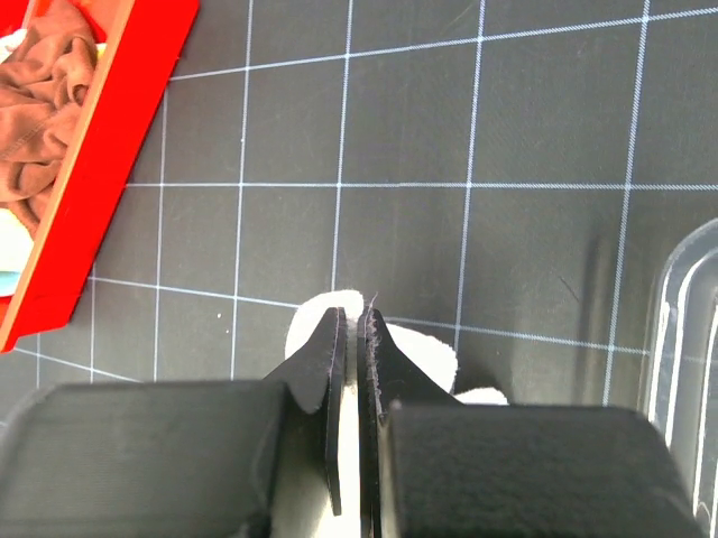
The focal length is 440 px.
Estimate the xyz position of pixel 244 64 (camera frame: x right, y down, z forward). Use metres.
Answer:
(-0.110, -0.192, 0.410)

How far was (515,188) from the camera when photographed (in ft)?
1.04

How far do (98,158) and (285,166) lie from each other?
0.618ft

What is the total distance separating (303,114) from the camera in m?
0.39

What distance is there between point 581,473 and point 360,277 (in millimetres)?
338

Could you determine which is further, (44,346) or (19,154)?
(44,346)

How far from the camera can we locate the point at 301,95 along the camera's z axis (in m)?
0.39

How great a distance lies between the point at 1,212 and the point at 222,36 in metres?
0.32

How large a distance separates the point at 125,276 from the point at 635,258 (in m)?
0.48

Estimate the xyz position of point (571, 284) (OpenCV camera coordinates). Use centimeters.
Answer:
(14.6, 1.1, 30.2)

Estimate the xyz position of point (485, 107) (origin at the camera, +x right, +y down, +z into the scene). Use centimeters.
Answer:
(9.2, -11.9, 32.3)

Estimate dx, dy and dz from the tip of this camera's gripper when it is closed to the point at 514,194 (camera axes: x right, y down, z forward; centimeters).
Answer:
(11.4, -7.1, 16.7)

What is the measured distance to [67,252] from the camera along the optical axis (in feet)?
1.50

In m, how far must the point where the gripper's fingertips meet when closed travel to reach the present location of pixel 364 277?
0.22

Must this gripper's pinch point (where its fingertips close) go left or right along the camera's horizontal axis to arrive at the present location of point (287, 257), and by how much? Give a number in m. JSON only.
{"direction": "left", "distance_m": 0.063}

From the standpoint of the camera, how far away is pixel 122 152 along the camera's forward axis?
44.4cm

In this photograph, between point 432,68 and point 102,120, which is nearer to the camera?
point 432,68

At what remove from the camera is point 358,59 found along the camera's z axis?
36.3 centimetres

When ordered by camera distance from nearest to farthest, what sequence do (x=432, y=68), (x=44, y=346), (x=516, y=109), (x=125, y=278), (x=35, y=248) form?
(x=516, y=109) < (x=432, y=68) < (x=35, y=248) < (x=125, y=278) < (x=44, y=346)

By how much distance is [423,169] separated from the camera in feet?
1.12

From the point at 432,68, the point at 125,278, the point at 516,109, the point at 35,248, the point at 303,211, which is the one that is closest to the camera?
the point at 516,109

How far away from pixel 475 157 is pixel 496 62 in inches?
2.75

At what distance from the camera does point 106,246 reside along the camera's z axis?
1.623ft

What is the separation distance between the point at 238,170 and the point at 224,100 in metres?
0.07

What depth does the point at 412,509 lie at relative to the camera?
0.104ft

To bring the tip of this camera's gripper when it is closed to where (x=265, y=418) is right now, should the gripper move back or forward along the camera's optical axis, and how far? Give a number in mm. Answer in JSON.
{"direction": "back", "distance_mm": 114}

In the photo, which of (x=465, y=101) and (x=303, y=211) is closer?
(x=465, y=101)
